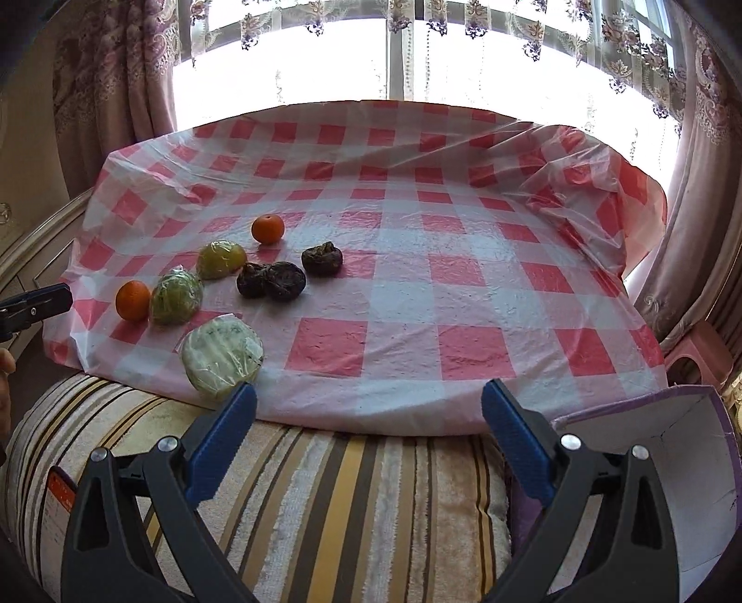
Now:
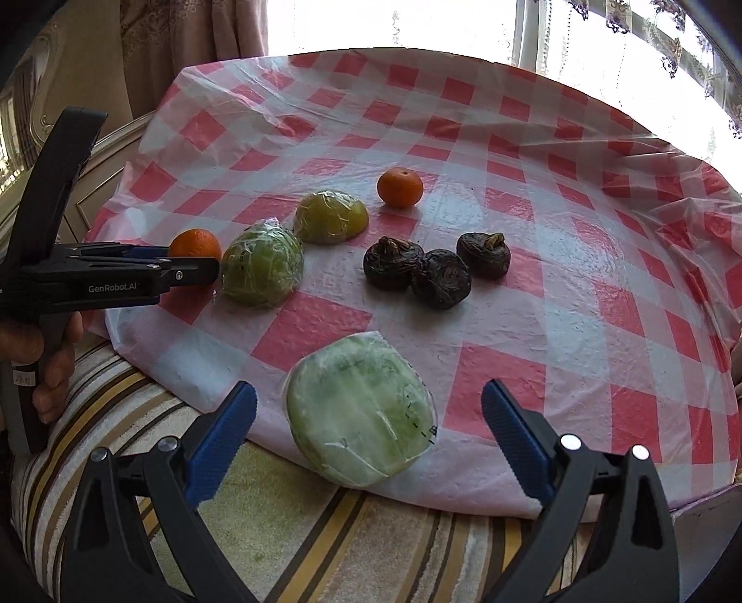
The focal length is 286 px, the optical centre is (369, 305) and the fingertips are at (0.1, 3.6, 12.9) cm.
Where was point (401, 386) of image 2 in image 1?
[242, 338]
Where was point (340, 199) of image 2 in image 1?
[222, 245]
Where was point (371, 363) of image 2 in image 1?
[226, 328]
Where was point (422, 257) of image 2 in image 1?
[267, 270]
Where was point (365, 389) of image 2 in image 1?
[222, 342]
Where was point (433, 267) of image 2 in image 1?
[272, 274]
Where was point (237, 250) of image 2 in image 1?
[158, 289]
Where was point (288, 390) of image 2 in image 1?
[183, 350]
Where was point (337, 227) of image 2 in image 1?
[222, 265]
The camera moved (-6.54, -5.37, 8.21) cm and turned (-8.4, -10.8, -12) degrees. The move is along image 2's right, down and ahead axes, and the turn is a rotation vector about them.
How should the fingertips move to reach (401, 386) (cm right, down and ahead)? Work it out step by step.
In image 1: (242, 338)
Lens distortion: small
Without the rotation = (242, 338) rotated by (8.4, 10.8, 12) degrees = (302, 275)
Shift in y = 275 - 386 = -111 px
Pixels from centre = 275 - 305 = -30 px
Depth = (focal length * move down - pixels from centre * move ahead) / shift = (286 * (-5.37) - (-30) * 8.21) / (-111) = (-1535.82 - (-246.3)) / (-111) = -1289.52 / (-111) = 11.6 cm
Right of the camera = (x - centre x) * depth / focal length = (401 - 369) * 11.6 / 286 = 1.3 cm
Down from the camera = (y - centre y) * depth / focal length = (386 - 305) * 11.6 / 286 = 3.3 cm
From the fingertips = (right, down, depth) - fingertips = (1.3, 3.3, 11.6) - (0.1, 3.6, 12.9) = (1.2, -0.3, -1.3) cm
Between the fingers? yes
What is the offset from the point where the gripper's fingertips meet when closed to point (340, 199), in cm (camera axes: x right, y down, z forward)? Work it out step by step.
In image 1: (222, 245)
Lens distortion: too large to triangulate
Depth by eye ~ 21.6 cm
Right of the camera ~ -2.3 cm
Down from the camera ~ -8.4 cm
From the fingertips = (right, down, depth) - fingertips = (-2.3, -8.4, 21.6) - (0.1, 3.6, 12.9) = (-2.4, -12.0, 8.7) cm
Between the fingers? no
